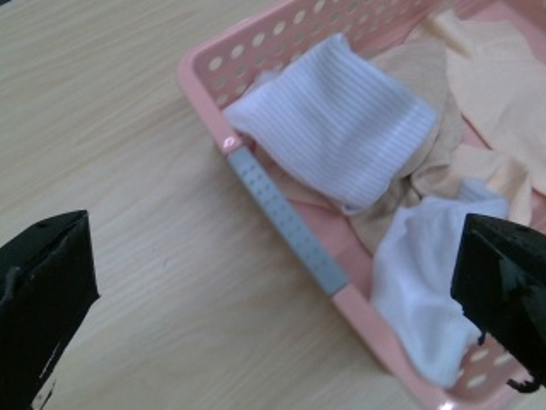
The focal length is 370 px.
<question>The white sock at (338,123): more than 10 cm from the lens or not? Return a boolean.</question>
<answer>true</answer>
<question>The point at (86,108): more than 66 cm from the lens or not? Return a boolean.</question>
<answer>false</answer>
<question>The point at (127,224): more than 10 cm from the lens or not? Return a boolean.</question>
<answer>true</answer>
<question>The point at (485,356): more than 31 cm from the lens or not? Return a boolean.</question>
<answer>false</answer>
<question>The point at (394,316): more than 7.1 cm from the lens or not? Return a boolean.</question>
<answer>true</answer>
